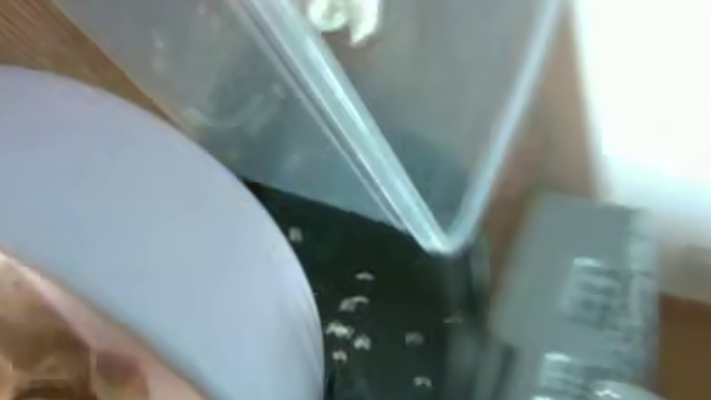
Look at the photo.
### Camera distance of the spot at <114, 111> (cm)? Tell me briefly.
8 centimetres.

### What depth would a depth sensor at the camera report for the spot at <587, 0> (cm)? Answer in a sentence.
It's 57 centimetres away.

### Need the closer of the spot at <157, 262> and the spot at <701, 220> to the camera. Answer in a sentence.
The closer one is the spot at <157, 262>.

### How much more distant from the viewpoint is the spot at <501, 393> than the spot at <267, 107> (cm)? Tell me briefly.
by 28 centimetres

### From the viewpoint of this shot, is the spot at <697, 142> under 30 centimetres away?
no

### Between the spot at <587, 0> and the spot at <701, 220>, what's the distance (cm)? Tell me briefly.
approx 52 centimetres

